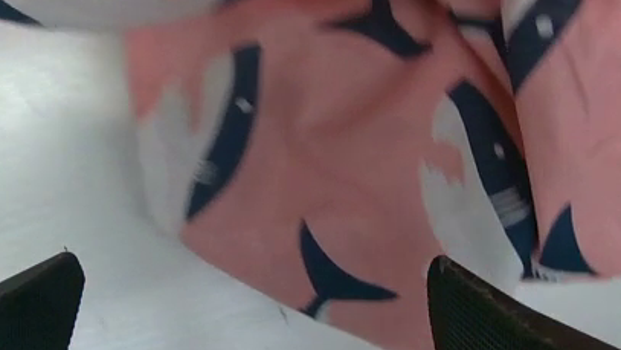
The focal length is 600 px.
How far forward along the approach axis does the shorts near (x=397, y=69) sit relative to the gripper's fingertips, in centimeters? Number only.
9.8
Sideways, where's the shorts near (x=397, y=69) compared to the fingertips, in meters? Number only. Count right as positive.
0.051
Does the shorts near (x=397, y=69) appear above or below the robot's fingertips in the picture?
above
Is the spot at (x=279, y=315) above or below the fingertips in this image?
below
